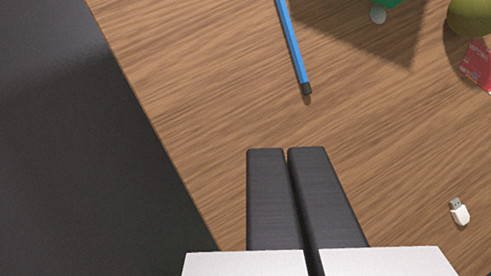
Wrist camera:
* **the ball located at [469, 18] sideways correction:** Right by 9.9 inches
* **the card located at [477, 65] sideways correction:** Right by 11.8 inches
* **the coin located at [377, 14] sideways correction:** Right by 6.0 inches
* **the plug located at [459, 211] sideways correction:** Right by 10.0 inches
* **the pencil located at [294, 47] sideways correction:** Right by 1.6 inches
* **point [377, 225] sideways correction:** Right by 5.7 inches
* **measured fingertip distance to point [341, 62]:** 11.9 inches
